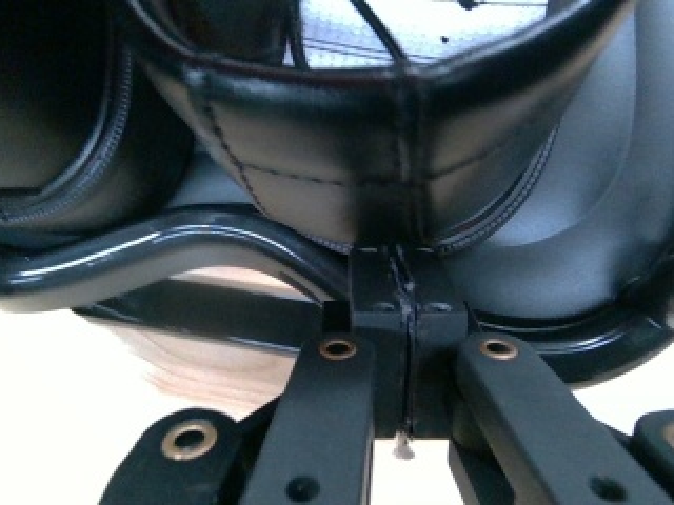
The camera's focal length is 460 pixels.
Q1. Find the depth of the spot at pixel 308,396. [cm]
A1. approximately 6.2 cm

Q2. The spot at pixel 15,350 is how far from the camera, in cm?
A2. approximately 26.3 cm

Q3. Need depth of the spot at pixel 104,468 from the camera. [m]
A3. approximately 0.227 m

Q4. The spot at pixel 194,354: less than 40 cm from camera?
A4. yep

